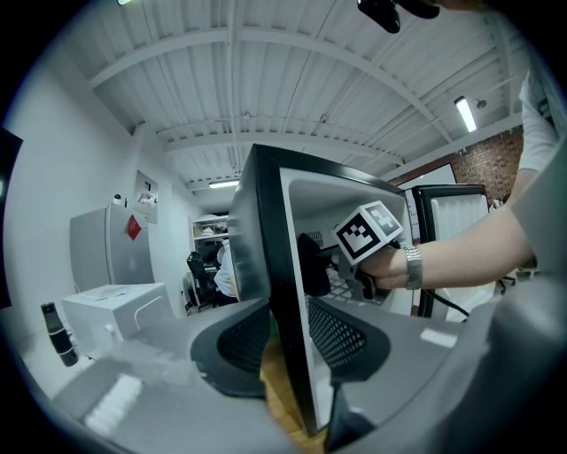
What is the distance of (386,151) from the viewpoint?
2.535 m

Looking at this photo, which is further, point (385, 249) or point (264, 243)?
point (385, 249)

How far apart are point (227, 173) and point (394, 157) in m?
4.531

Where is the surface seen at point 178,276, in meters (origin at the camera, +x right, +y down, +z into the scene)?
(-2.141, 0.884, 2.087)

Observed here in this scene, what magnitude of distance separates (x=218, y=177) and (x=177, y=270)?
2.466 m

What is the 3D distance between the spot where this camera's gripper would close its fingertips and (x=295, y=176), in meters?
0.104

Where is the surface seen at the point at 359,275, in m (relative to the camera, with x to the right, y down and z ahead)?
(0.115, 0.073, 0.199)

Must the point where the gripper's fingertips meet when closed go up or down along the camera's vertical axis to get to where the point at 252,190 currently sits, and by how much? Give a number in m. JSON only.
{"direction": "up", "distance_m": 0.087}

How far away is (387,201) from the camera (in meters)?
0.281

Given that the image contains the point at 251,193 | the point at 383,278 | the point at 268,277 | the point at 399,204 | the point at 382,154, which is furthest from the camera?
the point at 382,154

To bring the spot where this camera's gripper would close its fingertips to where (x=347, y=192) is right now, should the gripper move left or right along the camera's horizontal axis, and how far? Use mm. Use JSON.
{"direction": "right", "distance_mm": 77}

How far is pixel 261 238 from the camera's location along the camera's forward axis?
0.316 feet

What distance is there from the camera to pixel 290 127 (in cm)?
192.7

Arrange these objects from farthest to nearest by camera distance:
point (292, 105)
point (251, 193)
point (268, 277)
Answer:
point (292, 105), point (251, 193), point (268, 277)

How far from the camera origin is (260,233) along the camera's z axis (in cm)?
9.6

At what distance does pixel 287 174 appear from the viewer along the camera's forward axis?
0.114 meters

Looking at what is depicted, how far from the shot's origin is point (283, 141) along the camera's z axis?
206.2cm

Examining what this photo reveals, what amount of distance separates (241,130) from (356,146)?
2344 millimetres

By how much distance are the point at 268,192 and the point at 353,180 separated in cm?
12.7

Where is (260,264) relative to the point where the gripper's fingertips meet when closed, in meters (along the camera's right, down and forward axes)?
(-0.033, -0.024, 0.004)

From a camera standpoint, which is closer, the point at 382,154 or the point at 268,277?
the point at 268,277

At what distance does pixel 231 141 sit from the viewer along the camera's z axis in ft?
6.057

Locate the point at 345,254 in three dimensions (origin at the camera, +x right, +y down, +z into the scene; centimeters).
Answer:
(8.8, 3.8, 19.7)

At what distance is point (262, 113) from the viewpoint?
5.150ft

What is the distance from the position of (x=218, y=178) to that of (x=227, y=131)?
1.716 metres

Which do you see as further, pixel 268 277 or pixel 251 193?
pixel 251 193

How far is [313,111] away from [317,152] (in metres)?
1.182
